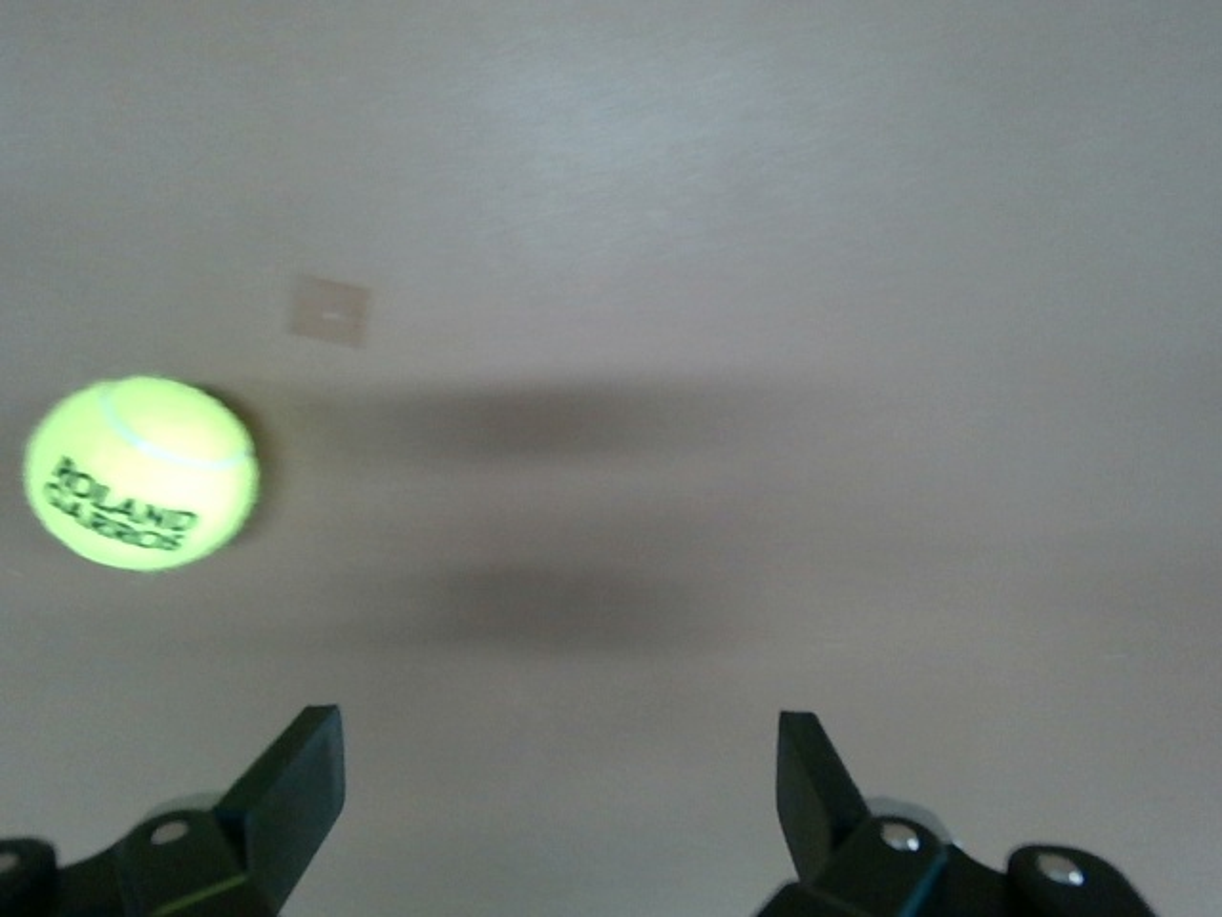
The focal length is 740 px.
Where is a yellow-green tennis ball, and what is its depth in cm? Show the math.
Location: (142, 469)
Endpoints: (141, 377), (141, 570)
Span in the image = 570 - 377 = 193 px
True span ≈ 6.7 cm
Depth = focal length * true span / span in the image = 740 * 6.7 / 193 = 25.7 cm
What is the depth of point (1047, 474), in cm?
30.3
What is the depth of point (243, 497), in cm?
26.6
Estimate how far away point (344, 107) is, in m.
0.264
